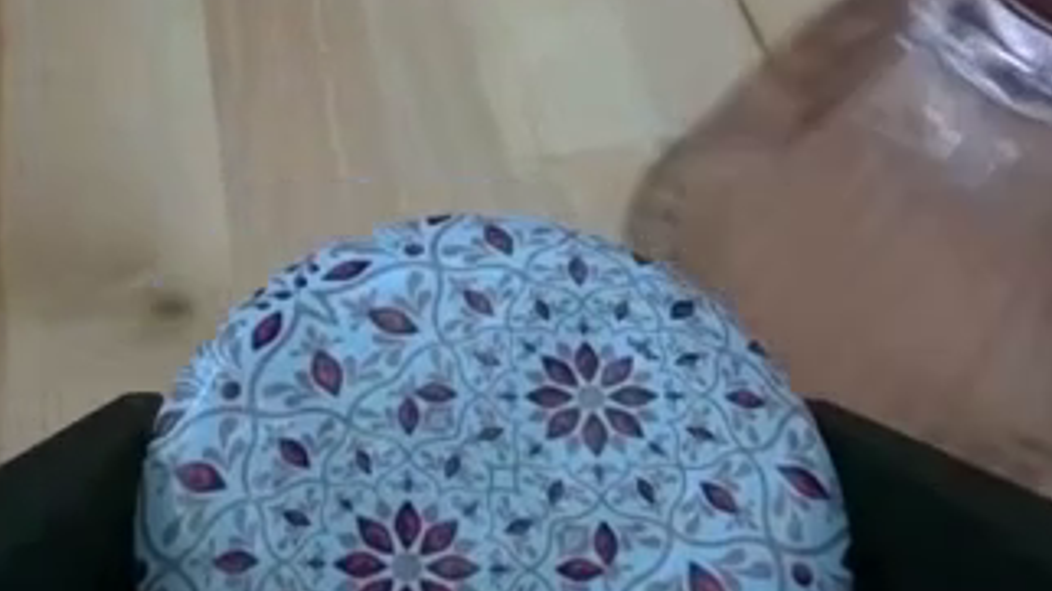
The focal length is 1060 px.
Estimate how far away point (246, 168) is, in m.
0.163
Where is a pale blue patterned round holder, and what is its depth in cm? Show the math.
Position in the image: (498, 586)
Opposite edges: (142, 525), (844, 525)
Span in pixels = 844 - 142 = 702 px
Physical span: about 5.8 cm
Depth = focal length * physical span / span in pixels = 1060 * 5.8 / 702 = 8.8 cm
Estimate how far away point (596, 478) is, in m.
0.086
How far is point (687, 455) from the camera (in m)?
0.088
